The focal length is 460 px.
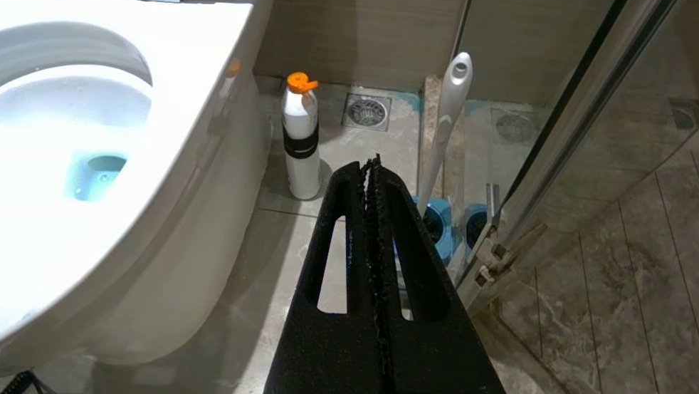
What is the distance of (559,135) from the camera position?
1.134 ft

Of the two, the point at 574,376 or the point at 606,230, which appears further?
the point at 606,230

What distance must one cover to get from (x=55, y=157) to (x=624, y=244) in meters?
0.941

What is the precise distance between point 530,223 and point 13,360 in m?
0.447

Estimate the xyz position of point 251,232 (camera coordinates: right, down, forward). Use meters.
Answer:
(-0.181, 0.064, 0.843)

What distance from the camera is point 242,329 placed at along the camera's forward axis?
0.740 m

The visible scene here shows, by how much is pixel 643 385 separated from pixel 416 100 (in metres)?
0.665

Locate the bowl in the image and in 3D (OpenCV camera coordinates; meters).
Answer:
[203, 85], at (-0.153, -0.117, 0.475)

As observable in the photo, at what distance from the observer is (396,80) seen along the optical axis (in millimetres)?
1030

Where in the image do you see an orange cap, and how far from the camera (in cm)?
[298,82], 67.5 cm

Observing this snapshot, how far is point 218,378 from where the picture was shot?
69.3 cm

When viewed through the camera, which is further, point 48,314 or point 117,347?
point 117,347

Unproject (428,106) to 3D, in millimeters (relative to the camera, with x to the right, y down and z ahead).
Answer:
(164, -189, 974)

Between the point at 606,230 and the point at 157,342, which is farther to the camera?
the point at 606,230

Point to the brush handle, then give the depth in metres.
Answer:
(449, 115), 0.483 metres

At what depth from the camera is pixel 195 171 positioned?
478 mm

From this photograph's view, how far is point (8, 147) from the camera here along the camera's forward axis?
0.562m

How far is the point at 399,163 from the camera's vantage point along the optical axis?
3.092 ft

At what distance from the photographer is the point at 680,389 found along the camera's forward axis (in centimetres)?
70.3

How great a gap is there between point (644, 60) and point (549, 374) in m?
0.577
